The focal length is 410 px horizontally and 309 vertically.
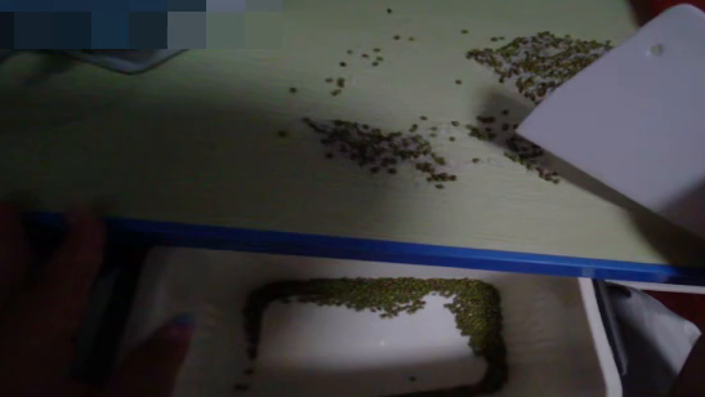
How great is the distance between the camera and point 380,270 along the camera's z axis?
0.333m

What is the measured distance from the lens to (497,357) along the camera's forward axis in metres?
0.292

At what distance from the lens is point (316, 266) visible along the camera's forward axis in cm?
33.5

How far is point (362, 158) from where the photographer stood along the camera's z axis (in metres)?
0.225

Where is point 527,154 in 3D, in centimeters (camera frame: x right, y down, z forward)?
(9.9, -3.6, 22.3)

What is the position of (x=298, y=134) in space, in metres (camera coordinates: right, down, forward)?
(-0.026, -0.044, 0.238)

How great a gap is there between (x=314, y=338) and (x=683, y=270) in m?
0.252

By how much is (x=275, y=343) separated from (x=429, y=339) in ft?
0.351

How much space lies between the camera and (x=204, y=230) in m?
0.207

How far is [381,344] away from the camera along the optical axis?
301 millimetres

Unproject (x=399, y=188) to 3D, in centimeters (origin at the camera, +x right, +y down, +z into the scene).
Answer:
(2.3, -0.7, 21.3)

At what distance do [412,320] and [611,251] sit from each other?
0.184 meters

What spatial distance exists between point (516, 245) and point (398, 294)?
162 mm

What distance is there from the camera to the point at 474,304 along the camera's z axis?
12.49 inches

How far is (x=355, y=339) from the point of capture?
0.302 m

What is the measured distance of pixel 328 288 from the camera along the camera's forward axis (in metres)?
0.324

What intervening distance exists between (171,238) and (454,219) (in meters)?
0.123
